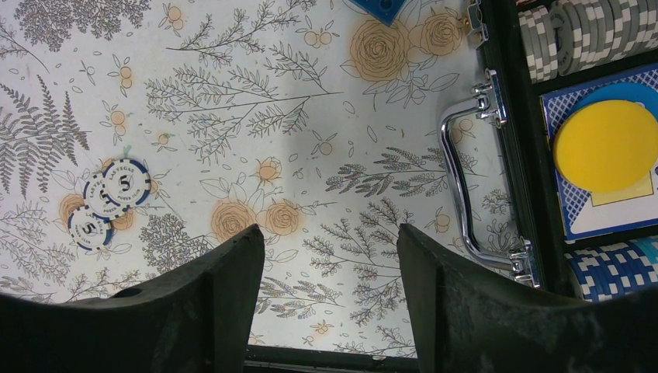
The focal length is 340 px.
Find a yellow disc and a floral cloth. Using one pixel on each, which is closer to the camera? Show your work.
Yellow disc: at (606, 139), depth ≈ 18.0 cm
Floral cloth: at (272, 100), depth ≈ 24.6 cm
Compare the depths: 18.0 < 24.6
Answer: yellow disc
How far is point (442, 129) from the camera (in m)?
0.224
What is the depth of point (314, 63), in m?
0.236
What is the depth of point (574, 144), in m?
0.184
